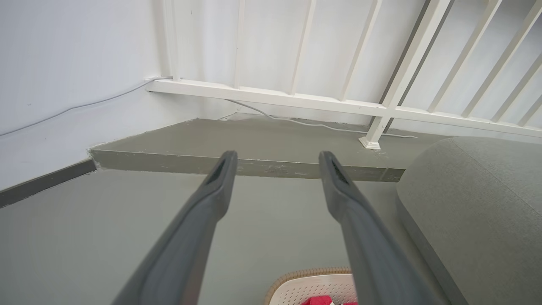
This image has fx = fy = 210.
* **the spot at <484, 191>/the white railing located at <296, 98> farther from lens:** the white railing located at <296, 98>
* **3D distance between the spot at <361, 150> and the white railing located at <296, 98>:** 36.4 centimetres
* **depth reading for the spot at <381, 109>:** 77.3 centimetres
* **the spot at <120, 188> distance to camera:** 59.7 centimetres
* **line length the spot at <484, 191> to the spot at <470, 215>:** 5.6 centimetres
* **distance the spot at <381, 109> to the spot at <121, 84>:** 86.7 centimetres
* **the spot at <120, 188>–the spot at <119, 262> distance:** 23.1 centimetres
